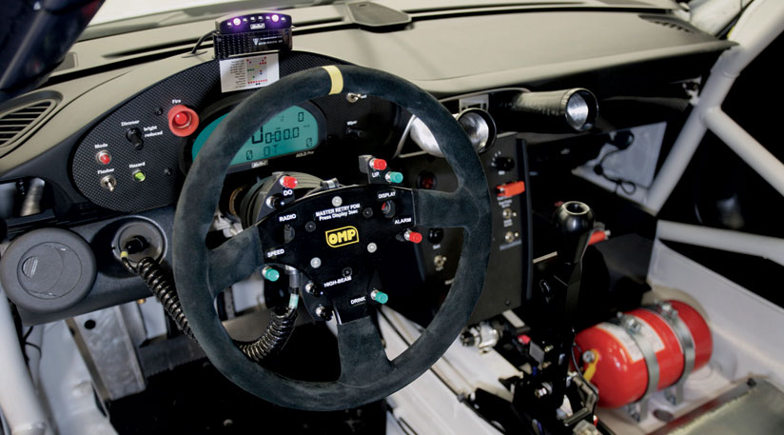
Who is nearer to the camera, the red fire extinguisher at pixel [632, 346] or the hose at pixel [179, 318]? The hose
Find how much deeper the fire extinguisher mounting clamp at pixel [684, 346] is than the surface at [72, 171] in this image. Roughly 51.6 cm
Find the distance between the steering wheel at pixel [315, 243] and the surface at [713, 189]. Roughly 103.8 cm
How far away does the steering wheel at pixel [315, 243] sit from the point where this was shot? Roughly 93.7 cm
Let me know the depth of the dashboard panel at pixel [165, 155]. Roughly 109.5 cm
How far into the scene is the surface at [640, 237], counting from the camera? Roughly 180.8 cm
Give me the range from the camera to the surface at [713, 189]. Roughly 168.1 cm
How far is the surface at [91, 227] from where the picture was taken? Roughly 113.2 cm
